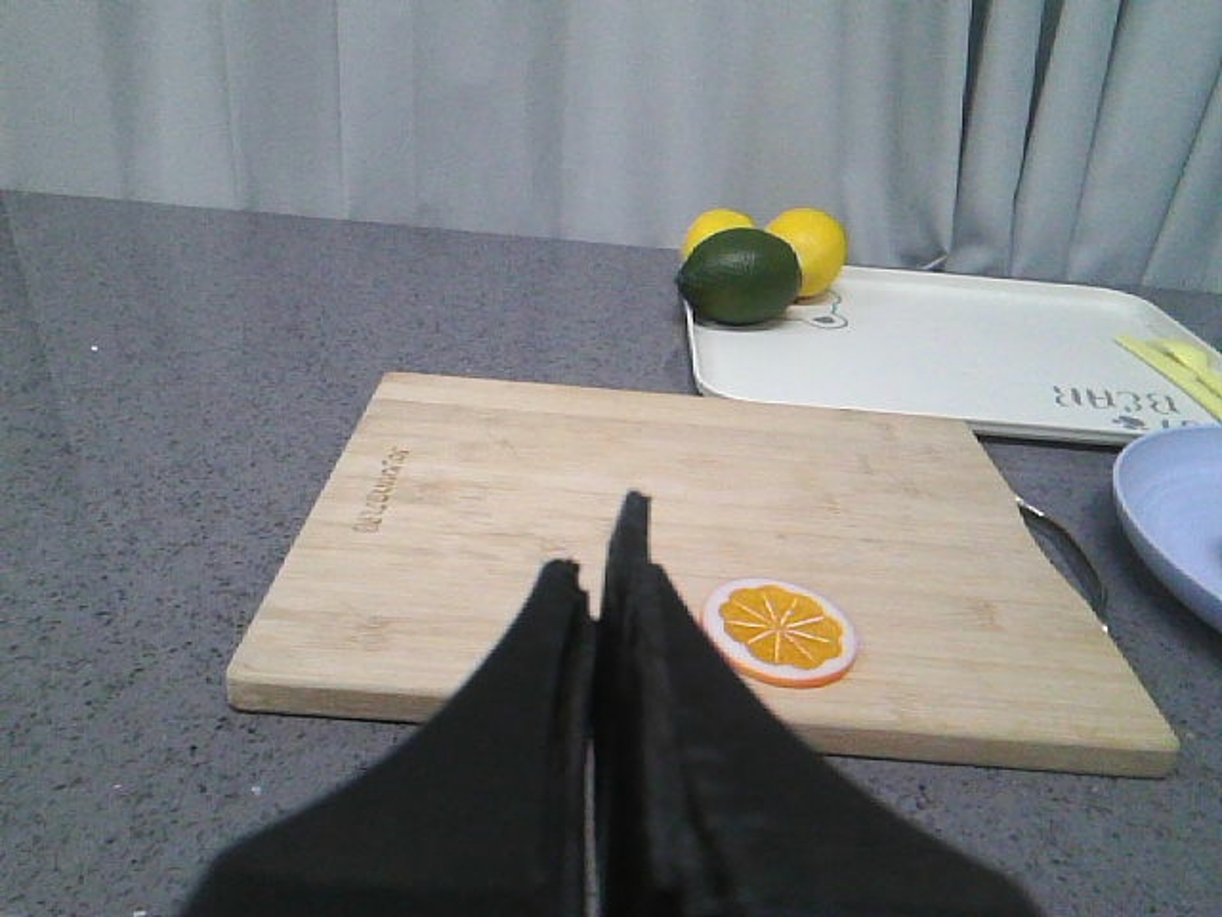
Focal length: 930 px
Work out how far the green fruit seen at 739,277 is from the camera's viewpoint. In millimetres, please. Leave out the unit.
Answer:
638
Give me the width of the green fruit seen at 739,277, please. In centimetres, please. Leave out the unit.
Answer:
8.5
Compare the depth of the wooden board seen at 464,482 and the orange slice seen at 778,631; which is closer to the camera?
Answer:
orange slice
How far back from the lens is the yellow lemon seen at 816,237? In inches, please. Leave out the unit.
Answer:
27.7
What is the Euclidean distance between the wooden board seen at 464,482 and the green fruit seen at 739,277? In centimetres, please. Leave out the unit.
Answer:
28.5
